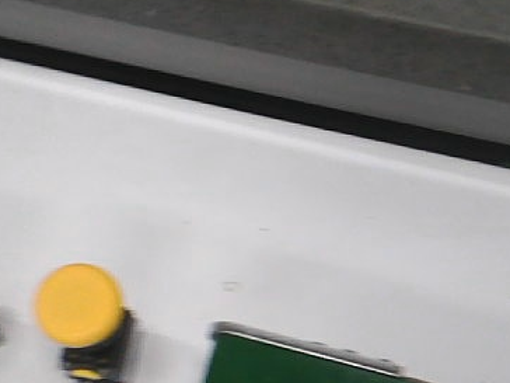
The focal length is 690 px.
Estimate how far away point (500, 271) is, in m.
0.373
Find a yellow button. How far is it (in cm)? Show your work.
Pixel: (79, 305)
Endpoints: (35, 305), (122, 305)
Apparent size = 122 - 35 = 87 px
True size ≈ 3.6 cm
Distance from the camera = focal length · true size / apparent size = 690 · 3.6 / 87 = 28.6 cm
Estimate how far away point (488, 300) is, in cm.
36.5
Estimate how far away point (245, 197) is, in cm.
39.5
